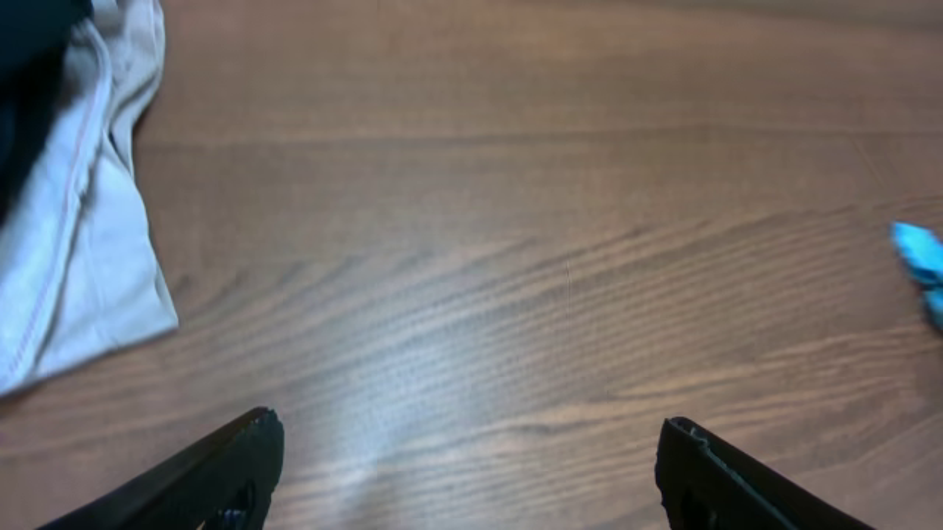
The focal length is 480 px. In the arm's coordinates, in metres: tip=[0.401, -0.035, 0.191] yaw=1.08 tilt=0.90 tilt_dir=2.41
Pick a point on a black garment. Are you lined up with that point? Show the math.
Black garment: pixel (37, 43)
Where the gripper would land if it went straight down: (372, 458)
Gap right in the picture: about -0.172 m
Gap up in the picture: about 0.167 m
Picture right, in the arm's axes = (cos(yaw), sin(yaw)) = (cos(1.08), sin(1.08)) = (0.471, 0.882)
Picture up, in the arm's axes = (-sin(yaw), cos(yaw)) = (-0.882, 0.471)
Move = gap right * picture right + gap up * picture up = -0.172 * (0.471, 0.882) + 0.167 * (-0.882, 0.471) = (-0.228, -0.073) m
Target = tip + move = (0.401, -0.035) + (-0.228, -0.073) = (0.173, -0.108) m
Length of the move = sqrt((-0.228)^2 + (-0.073)^2) = 0.239 m
Lined up (within 0.02 m)? 0.239 >= 0.02, so no
